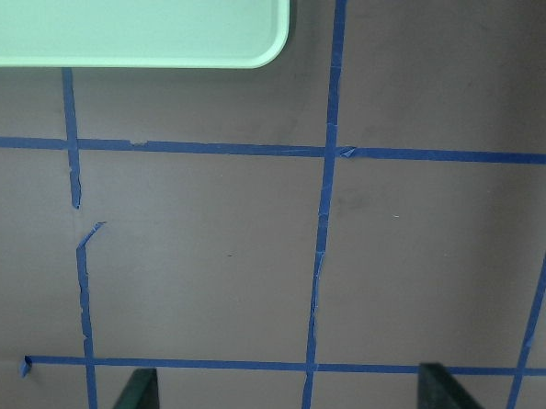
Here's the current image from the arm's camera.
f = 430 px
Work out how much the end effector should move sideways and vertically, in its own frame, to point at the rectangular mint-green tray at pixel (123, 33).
left by 127 millimeters, up by 198 millimeters
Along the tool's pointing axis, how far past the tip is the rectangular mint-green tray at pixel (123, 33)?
229 millimeters
